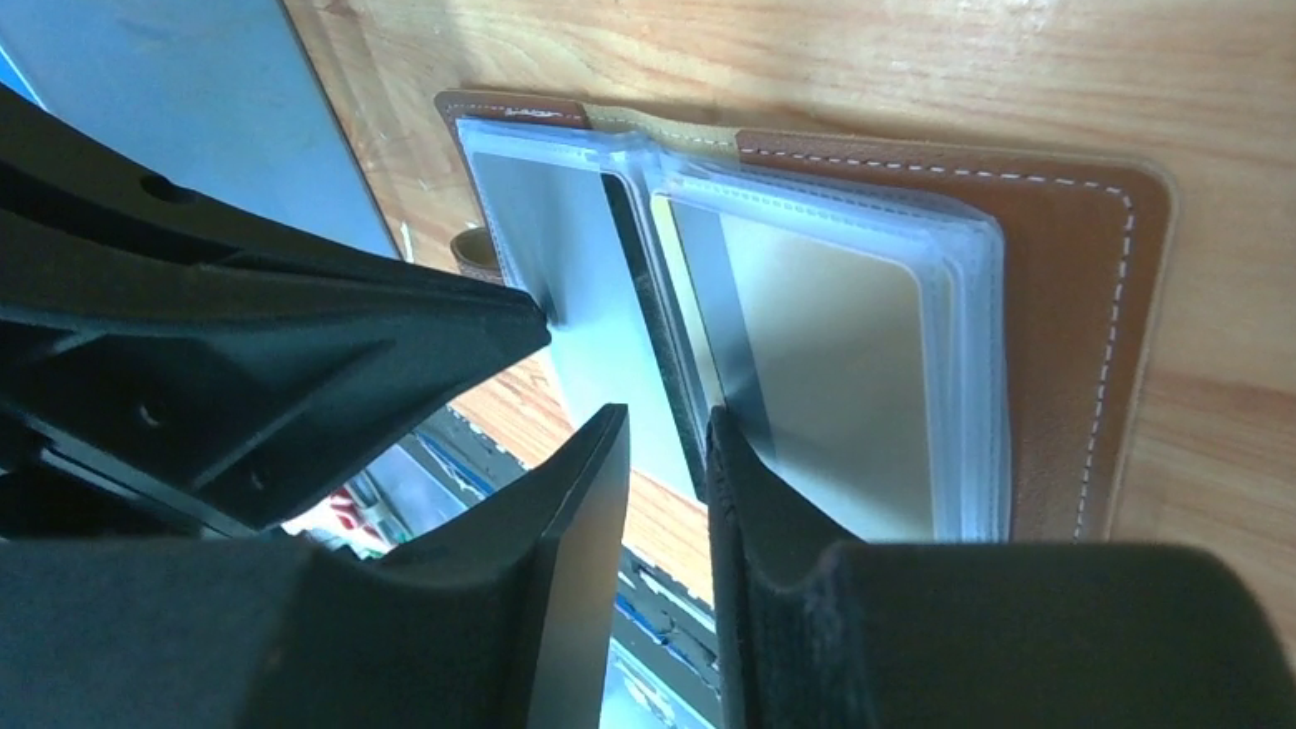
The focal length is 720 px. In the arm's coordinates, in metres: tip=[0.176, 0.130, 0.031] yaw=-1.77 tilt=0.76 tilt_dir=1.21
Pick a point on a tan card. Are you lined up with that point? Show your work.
Tan card: pixel (824, 364)
Where the gripper would land if lowered vertically: (686, 401)
Offset right in the picture ≈ 0.032 m
Offset up in the picture ≈ 0.036 m
Picture right, in the arm's axes = (cos(yaw), sin(yaw)) = (cos(-1.77), sin(-1.77)) = (-0.198, -0.980)
Picture up, in the arm's axes = (-sin(yaw), cos(yaw)) = (0.980, -0.198)
Move = offset right * picture right + offset up * picture up = 0.032 * (-0.198, -0.980) + 0.036 * (0.980, -0.198) = (0.029, -0.038) m
Target = tip + move = (0.176, 0.130) + (0.029, -0.038) = (0.205, 0.092) m
Length of the move = sqrt(0.029^2 + (-0.038)^2) = 0.048 m
Lined up (within 0.02 m)? 0.048 >= 0.02, so no
